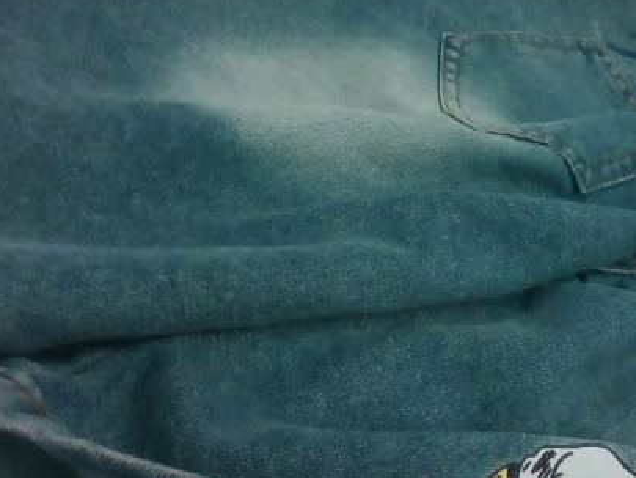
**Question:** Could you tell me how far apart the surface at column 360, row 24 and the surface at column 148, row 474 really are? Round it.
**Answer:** Roughly 26 cm

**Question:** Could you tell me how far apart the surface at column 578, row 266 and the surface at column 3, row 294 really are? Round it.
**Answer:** Roughly 20 cm

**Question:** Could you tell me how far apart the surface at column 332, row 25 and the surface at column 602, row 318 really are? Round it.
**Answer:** Roughly 17 cm

